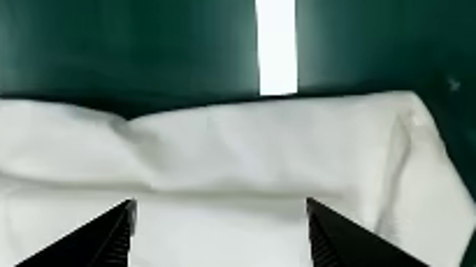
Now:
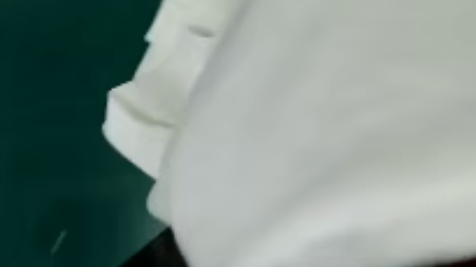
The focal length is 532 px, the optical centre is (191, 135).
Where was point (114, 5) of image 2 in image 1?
out of view
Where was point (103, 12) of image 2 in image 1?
out of view
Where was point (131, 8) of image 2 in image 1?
out of view
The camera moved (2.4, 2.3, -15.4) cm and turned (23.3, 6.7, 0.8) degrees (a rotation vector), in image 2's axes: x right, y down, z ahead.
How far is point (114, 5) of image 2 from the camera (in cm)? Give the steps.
Same point in image 1: out of view, so can't triangulate
Estimated depth: about 44.2 cm
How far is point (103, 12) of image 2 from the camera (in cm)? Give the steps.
Same point in image 1: out of view, so can't triangulate
Estimated depth: about 44.6 cm
